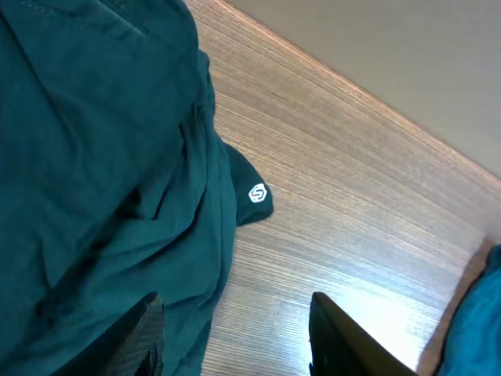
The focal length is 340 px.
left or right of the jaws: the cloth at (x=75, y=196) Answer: For alignment with the cloth at (x=75, y=196), the direction of travel is left.
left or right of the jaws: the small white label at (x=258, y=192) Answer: For alignment with the small white label at (x=258, y=192), the direction of travel is right.
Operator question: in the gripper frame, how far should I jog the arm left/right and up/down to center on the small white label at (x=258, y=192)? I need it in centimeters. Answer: To center the small white label at (x=258, y=192) on the tool axis, the gripper moves 1.8 centimeters right and 7.5 centimeters down.
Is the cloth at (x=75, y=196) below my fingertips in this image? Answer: No.
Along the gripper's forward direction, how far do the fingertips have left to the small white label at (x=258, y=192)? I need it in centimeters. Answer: The approach-axis offset between the TCP and the small white label at (x=258, y=192) is 22.1 centimeters.
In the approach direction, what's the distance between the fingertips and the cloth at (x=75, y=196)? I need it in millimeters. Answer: The cloth at (x=75, y=196) lies ahead of the gripper tips, along the gripper axis, by 87 millimeters.
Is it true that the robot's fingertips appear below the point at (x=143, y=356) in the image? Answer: No.
